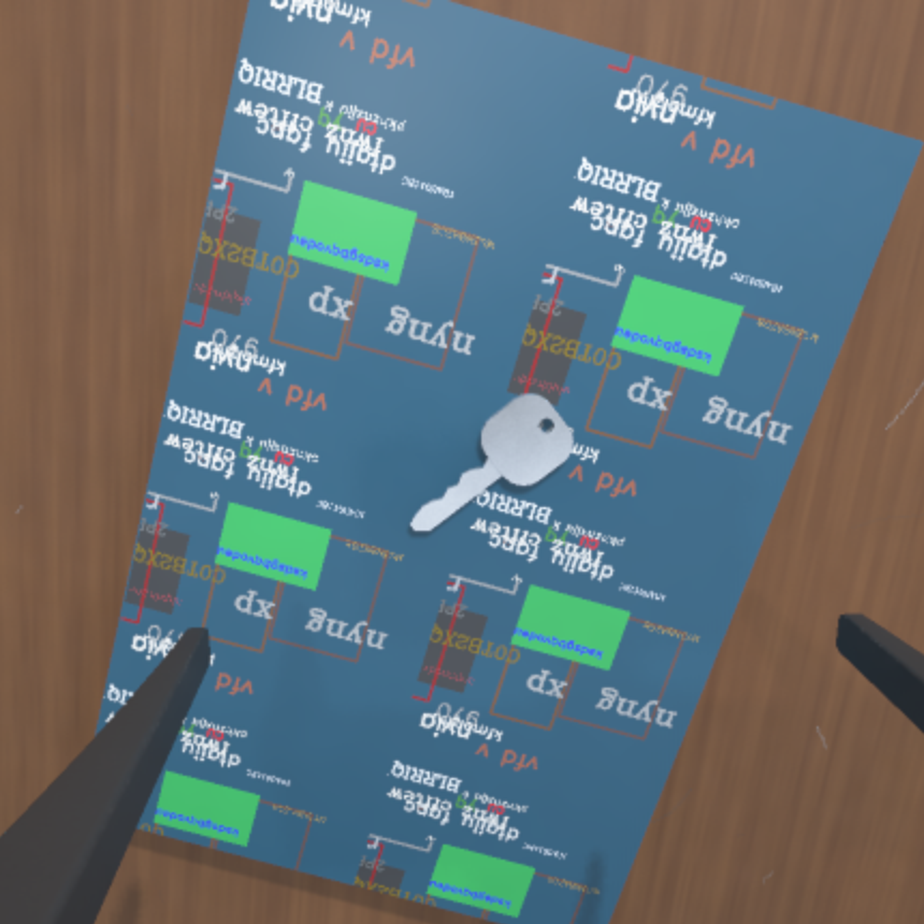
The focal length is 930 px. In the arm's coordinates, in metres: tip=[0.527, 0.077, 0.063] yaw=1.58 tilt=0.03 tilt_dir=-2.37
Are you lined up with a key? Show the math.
Key: pixel (506, 454)
Spot straight below the gripper: (487, 503)
Error right in the picture ≈ 0.005 m
Error up in the picture ≈ 0.014 m
Picture right, in the arm's axes = (cos(yaw), sin(yaw)) = (cos(1.58), sin(1.58)) = (-0.009, 1.000)
Picture up, in the arm's axes = (-sin(yaw), cos(yaw)) = (-1.000, -0.009)
Move = error right * picture right + error up * picture up = 0.005 * (-0.009, 1.000) + 0.014 * (-1.000, -0.009) = (-0.014, 0.005) m
Target = tip + move = (0.527, 0.077) + (-0.014, 0.005) = (0.513, 0.082) m
Length of the move = sqrt((-0.014)^2 + 0.005^2) = 0.015 m
Lined up (within 0.02 m)? 0.015 < 0.02, so yes
